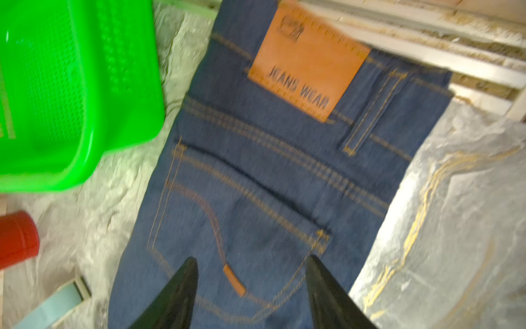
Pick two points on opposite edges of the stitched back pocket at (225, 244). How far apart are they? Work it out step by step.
True size ≈ 16.0 cm
Edges: (160, 199), (294, 292)
Size in pixels = √((294 - 160)² + (292 - 199)²) = 163 px
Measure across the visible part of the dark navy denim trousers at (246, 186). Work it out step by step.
True size ≈ 20.1 cm
Edges: (162, 152), (374, 239)
Size in pixels = √((374 - 162)² + (239 - 152)²) = 229 px
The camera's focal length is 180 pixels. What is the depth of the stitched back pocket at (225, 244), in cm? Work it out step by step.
Distance from the camera = focal length · true size / size in pixels = 180 · 16.0 / 163 = 17.7 cm
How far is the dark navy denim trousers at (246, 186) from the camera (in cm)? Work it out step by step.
Distance from the camera = focal length · true size / size in pixels = 180 · 20.1 / 229 = 15.8 cm
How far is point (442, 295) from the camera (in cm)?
14.3
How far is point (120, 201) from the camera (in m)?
0.26
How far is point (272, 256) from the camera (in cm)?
17.0
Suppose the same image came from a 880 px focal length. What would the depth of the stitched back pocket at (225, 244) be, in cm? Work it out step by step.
Distance from the camera = focal length · true size / size in pixels = 880 · 16.0 / 163 = 86.4 cm
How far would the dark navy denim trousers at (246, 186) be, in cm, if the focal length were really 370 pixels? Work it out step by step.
Distance from the camera = focal length · true size / size in pixels = 370 · 20.1 / 229 = 32.5 cm
